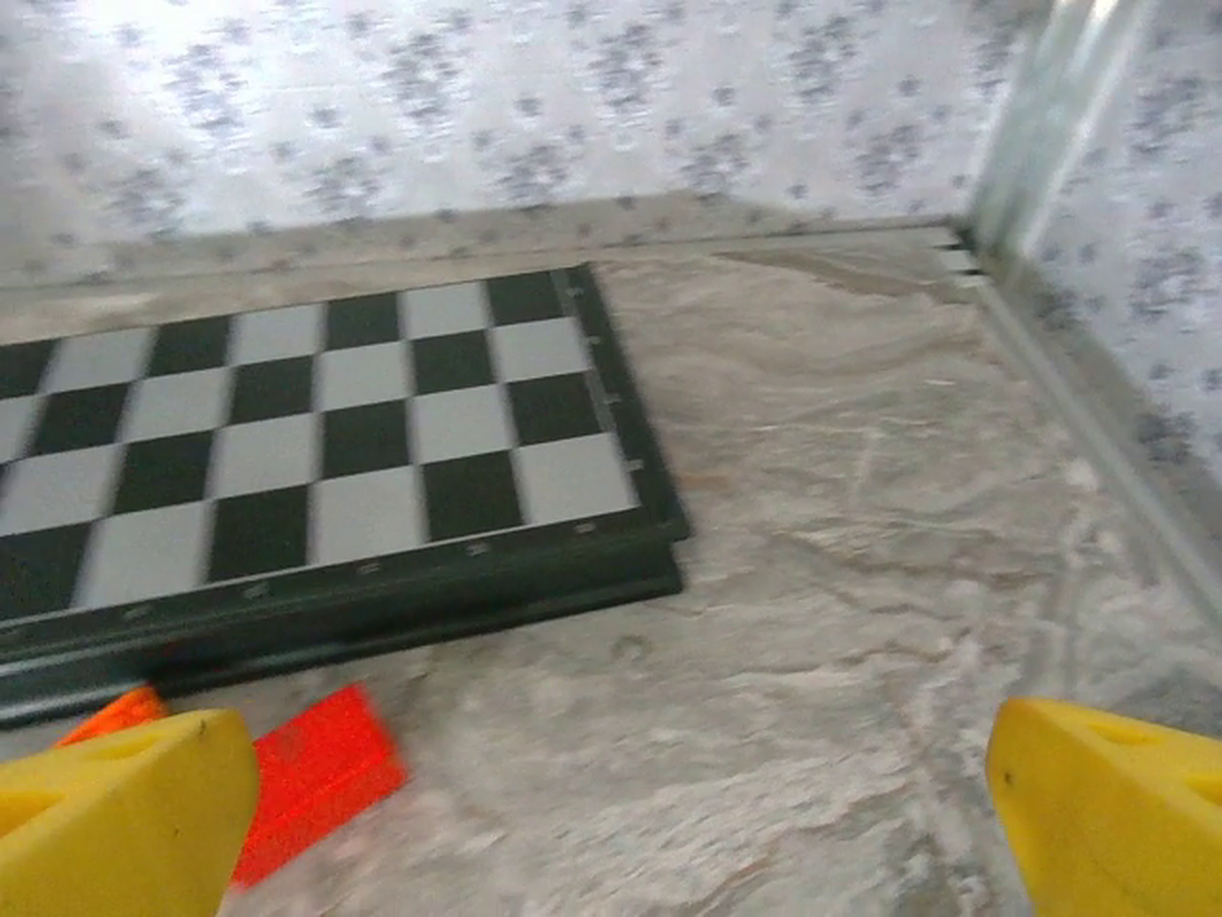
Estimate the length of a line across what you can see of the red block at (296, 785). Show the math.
Real size ≈ 3.7 cm
Opposite edges: (265, 738), (327, 831)
Size in pixels = √((327 − 265)² + (831 − 738)²) = 112 px
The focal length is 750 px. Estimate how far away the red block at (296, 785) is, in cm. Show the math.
Distance from the camera = focal length × real size ÷ size in pixels = 750 × 3.7 ÷ 112 = 24.8 cm
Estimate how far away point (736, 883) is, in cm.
23.7
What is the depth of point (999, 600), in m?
0.306
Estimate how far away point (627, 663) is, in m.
0.286
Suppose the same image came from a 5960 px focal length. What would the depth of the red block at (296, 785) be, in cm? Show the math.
Distance from the camera = focal length × real size ÷ size in pixels = 5960 × 3.7 ÷ 112 = 196.9 cm
